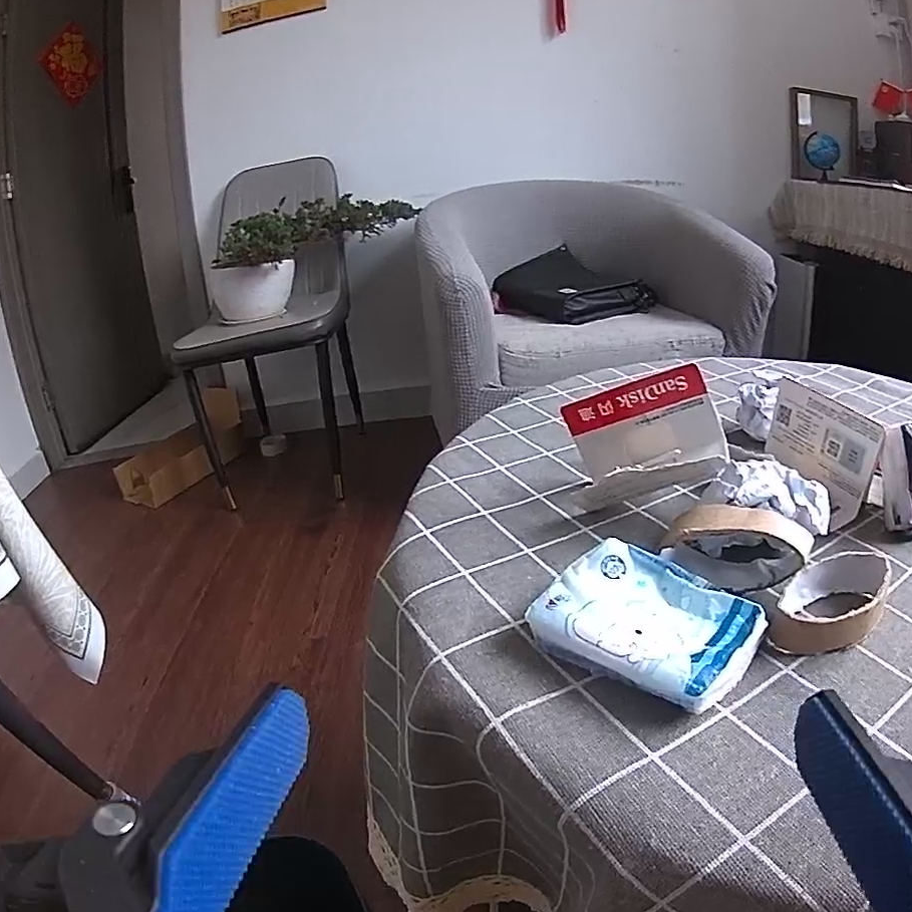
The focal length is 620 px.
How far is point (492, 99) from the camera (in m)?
1.373
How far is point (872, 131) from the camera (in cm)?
141.5
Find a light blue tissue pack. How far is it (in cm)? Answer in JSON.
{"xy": [648, 622], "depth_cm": 21.5}
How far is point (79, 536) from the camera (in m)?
1.333
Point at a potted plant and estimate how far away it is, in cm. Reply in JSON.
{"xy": [262, 266], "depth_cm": 121.7}
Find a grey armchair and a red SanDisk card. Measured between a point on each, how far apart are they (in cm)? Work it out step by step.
Grey armchair: at (611, 340), depth ~ 115.7 cm
Red SanDisk card: at (648, 431), depth ~ 30.8 cm
Difference across the image ~ 31.0 cm
Depth difference = 115.7 - 30.8 = 84.9 cm
Total distance = sqrt(difference across the image**2 + depth difference**2) = sqrt(31.0**2 + 84.9**2) = 90.4 cm
